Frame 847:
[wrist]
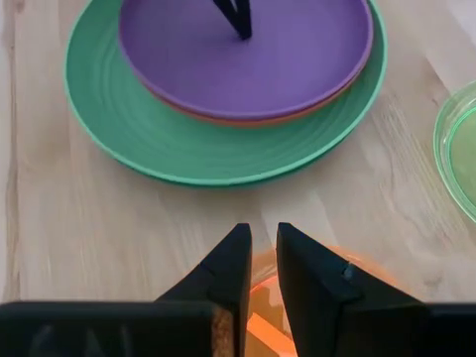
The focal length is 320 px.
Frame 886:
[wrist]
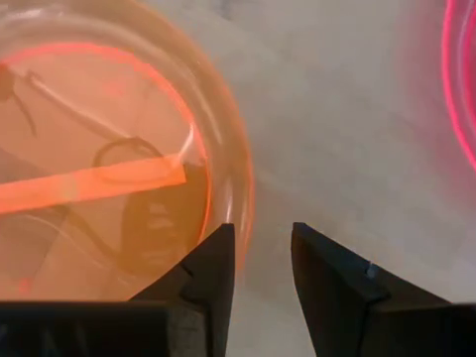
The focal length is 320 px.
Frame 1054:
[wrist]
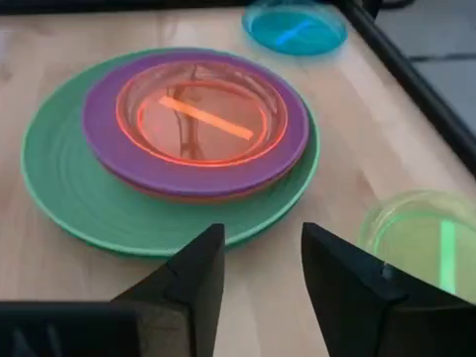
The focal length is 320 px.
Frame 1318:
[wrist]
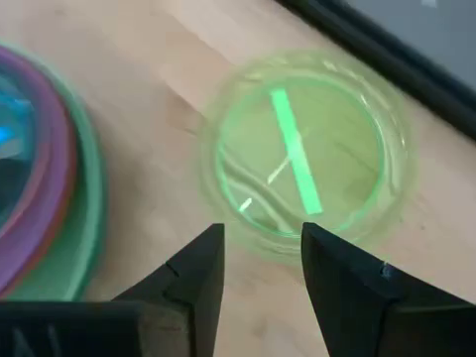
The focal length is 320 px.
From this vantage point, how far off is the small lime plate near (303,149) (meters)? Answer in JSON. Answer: {"answer_m": 0.241}
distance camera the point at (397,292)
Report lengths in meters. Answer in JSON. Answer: {"answer_m": 0.062}
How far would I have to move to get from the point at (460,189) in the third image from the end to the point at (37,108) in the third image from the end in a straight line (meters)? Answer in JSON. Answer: {"answer_m": 0.181}
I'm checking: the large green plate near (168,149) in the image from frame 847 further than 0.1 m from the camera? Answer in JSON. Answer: {"answer": true}
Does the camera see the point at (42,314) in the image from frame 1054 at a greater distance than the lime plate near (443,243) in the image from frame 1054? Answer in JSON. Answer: {"answer": false}
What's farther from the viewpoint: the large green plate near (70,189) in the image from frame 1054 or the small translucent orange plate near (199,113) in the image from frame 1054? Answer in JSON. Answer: {"answer": "small translucent orange plate"}
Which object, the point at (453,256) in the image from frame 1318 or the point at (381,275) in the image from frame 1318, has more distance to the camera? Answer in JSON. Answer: {"answer": "point at (453,256) in the image from frame 1318"}
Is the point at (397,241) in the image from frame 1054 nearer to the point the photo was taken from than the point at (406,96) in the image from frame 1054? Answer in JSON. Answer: {"answer": true}
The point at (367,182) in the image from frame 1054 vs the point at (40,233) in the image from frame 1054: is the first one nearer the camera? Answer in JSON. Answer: {"answer": false}
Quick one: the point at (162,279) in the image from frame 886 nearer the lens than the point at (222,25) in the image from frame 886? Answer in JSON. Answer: {"answer": true}
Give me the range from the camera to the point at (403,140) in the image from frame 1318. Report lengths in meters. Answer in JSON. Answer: {"answer_m": 0.239}
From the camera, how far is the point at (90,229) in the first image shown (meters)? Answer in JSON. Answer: {"answer_m": 0.242}
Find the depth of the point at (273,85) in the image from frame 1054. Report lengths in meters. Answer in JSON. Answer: {"answer_m": 0.322}
